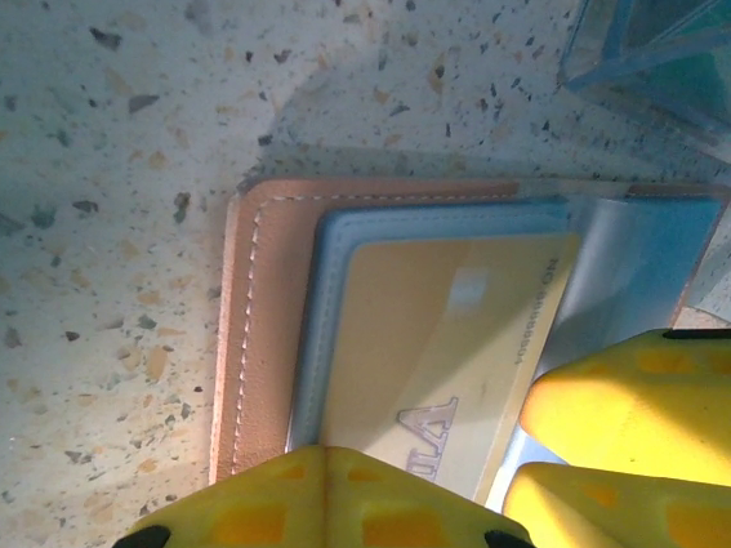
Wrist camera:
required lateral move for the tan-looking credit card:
right
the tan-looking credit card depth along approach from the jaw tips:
14 mm
